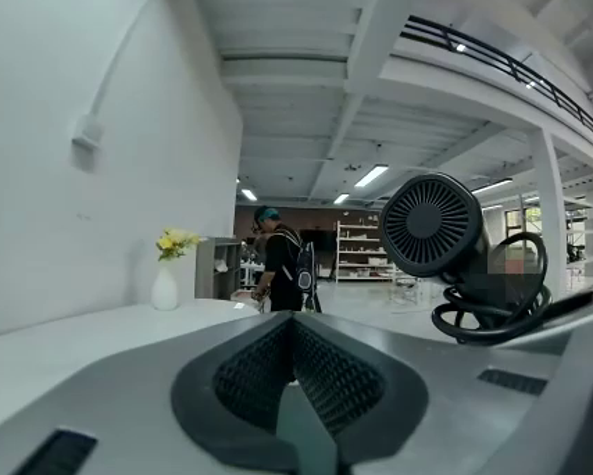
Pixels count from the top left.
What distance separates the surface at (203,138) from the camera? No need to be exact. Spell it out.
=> one hundred thirty-seven centimetres
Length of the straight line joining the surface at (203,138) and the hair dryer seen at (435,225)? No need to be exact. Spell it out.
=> one hundred sixty-four centimetres
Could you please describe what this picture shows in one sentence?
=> A wide-angle view from a gripper shows a white table with a vase of yellow flowers, a round black vented device with a coiled cable, and a person wearing a backpack in a large white room with shelves.
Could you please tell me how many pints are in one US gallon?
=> 8 pints
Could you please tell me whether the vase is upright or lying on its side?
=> Upright
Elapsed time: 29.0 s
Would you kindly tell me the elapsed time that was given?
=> The elapsed time given is 29.0 s.
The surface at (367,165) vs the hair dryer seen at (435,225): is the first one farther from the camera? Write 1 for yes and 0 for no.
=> 1
